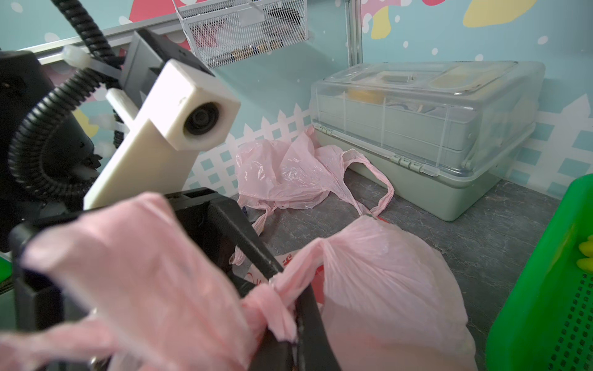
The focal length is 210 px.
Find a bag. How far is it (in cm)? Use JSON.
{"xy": [289, 175], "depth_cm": 54.5}
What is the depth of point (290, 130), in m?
0.717
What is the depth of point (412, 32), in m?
0.536
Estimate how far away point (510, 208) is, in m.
0.384
